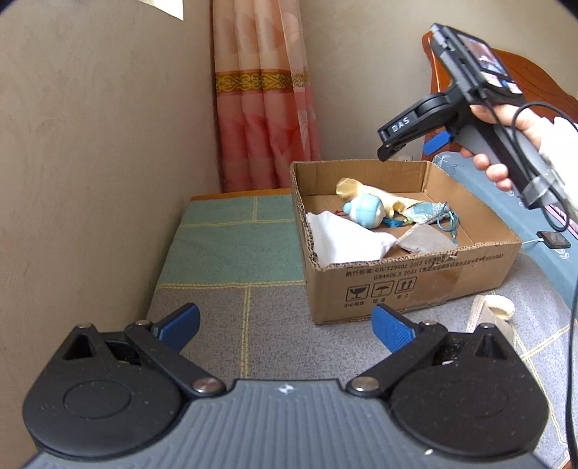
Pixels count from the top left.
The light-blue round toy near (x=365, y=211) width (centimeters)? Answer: approx. 4.9 centimeters
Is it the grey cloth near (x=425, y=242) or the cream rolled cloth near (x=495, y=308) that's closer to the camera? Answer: the cream rolled cloth
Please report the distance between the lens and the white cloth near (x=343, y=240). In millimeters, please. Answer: approx. 319 millimeters
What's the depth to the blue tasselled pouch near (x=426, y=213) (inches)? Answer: approx. 13.8 inches
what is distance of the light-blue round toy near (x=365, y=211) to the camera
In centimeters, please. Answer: approx. 33.1 centimeters
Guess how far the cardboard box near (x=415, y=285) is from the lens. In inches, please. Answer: approx. 9.2 inches
